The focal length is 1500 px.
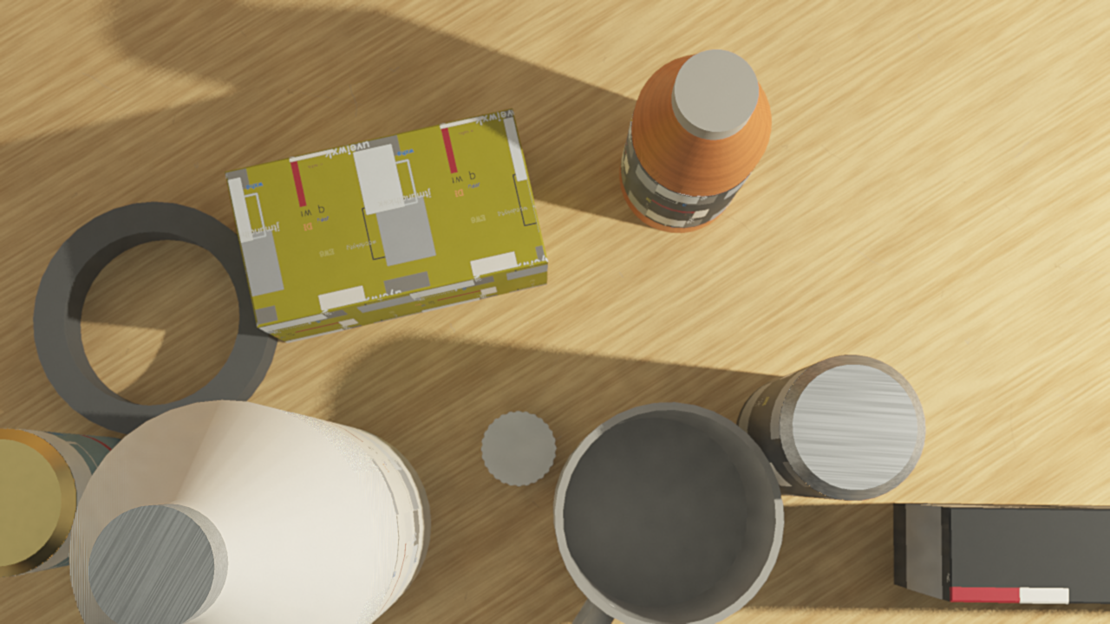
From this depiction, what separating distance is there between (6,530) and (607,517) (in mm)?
255

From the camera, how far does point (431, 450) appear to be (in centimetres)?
67.1

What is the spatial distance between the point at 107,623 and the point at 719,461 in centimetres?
32.3

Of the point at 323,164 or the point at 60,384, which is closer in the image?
the point at 323,164

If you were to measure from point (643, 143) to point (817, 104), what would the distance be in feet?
0.481

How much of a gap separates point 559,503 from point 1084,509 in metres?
0.202

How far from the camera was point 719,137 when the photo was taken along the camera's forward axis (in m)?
0.541

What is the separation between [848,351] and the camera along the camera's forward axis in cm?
67.7

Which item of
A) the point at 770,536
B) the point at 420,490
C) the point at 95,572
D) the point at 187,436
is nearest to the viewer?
the point at 95,572

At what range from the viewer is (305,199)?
1.990ft

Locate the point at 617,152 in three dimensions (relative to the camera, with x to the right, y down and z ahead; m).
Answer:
(0.029, -0.073, 0.686)

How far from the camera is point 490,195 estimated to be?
1.993 feet

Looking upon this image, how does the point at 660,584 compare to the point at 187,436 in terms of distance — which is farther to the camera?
the point at 660,584

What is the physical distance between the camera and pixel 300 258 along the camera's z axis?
60.4 centimetres

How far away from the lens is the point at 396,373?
26.54 inches

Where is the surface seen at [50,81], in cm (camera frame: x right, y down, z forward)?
(-23.1, -10.6, 68.7)

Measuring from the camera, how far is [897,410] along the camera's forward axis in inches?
21.27
